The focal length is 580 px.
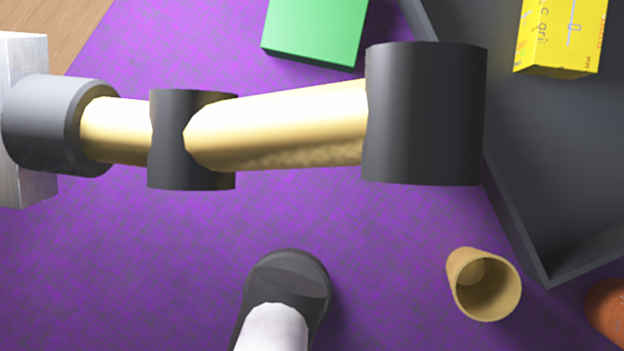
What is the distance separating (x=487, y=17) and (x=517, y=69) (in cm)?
6.8

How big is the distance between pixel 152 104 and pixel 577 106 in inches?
19.00

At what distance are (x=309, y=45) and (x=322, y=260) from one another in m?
0.244

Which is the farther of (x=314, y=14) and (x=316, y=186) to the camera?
(x=316, y=186)

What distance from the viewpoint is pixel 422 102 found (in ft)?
0.827

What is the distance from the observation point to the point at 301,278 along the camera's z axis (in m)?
0.577

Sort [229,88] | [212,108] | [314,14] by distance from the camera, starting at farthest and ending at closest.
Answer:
[229,88] > [314,14] > [212,108]

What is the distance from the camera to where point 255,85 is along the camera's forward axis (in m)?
0.666

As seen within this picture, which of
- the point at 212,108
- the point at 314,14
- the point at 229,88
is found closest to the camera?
the point at 212,108

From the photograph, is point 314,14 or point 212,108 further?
point 314,14

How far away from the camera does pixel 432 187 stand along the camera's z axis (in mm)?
661

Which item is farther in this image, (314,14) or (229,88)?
(229,88)

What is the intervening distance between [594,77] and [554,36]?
10.2 centimetres

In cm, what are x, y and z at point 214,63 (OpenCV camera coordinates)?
(-11.2, -12.8, 66.7)

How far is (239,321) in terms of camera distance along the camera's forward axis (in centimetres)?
54.2

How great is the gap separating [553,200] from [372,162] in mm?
455

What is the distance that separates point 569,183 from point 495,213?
0.290ft

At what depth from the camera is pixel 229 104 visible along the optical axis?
347 mm

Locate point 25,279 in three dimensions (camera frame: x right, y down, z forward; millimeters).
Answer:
(-335, 122, 694)

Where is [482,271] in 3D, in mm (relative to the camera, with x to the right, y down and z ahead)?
(194, 109, 660)

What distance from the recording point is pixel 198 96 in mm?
360

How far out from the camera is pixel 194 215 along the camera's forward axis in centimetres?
67.9

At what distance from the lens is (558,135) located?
0.646 m
